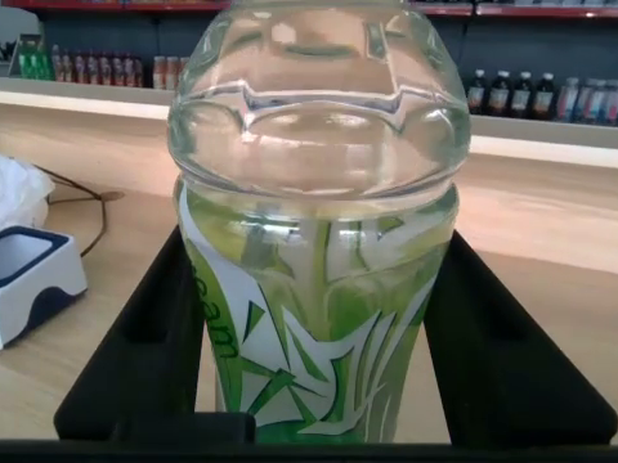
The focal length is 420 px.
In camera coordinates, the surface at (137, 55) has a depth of 2.14 metres.
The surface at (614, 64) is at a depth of 1.75 metres.
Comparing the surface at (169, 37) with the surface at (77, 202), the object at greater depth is the surface at (169, 37).
